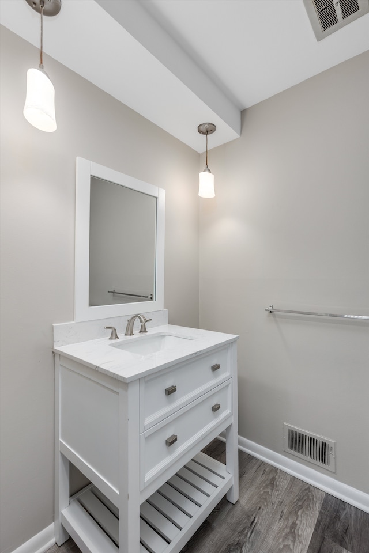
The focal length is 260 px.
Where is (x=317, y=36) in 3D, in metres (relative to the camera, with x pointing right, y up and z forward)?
(0.66, 1.20, 1.32)

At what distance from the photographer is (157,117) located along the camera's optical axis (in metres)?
1.68

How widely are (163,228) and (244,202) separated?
2.01 ft

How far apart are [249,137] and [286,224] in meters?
0.70

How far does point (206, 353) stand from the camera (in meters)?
1.26

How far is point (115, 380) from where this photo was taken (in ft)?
3.06

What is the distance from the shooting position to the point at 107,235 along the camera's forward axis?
1.48 meters

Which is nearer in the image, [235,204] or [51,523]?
[51,523]

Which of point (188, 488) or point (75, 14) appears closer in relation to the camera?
point (75, 14)

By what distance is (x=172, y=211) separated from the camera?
74.9 inches

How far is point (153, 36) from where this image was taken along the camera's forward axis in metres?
1.22

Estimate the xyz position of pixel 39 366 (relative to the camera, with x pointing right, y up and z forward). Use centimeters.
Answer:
(-66, -41, 120)

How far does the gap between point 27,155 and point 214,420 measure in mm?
1500

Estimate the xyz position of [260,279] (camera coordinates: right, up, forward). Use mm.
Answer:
(515, -22, 1799)

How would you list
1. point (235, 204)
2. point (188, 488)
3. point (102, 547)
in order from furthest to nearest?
point (235, 204), point (188, 488), point (102, 547)

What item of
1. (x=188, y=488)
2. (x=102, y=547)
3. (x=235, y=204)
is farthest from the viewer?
(x=235, y=204)

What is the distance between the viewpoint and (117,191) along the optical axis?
153 centimetres

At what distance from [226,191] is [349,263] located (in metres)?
0.99

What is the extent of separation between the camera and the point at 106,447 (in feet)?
3.21

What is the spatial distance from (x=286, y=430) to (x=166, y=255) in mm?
1367

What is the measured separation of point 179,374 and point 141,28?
152 centimetres

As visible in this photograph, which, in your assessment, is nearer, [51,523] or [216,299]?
[51,523]

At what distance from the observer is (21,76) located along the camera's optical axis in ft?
3.71
